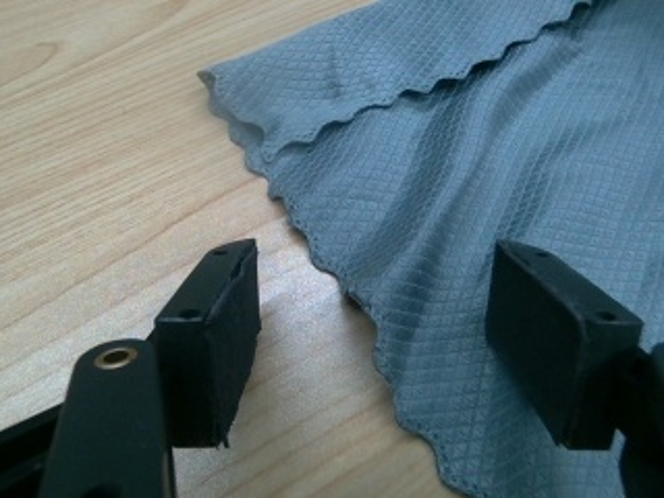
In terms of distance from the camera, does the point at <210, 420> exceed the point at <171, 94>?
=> no
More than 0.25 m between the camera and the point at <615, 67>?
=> no
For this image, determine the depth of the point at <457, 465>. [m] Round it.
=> 0.08 m
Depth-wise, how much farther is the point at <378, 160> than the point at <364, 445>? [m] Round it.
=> 0.04 m
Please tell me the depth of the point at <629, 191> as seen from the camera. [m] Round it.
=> 0.13 m
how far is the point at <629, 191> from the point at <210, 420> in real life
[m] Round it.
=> 0.13 m
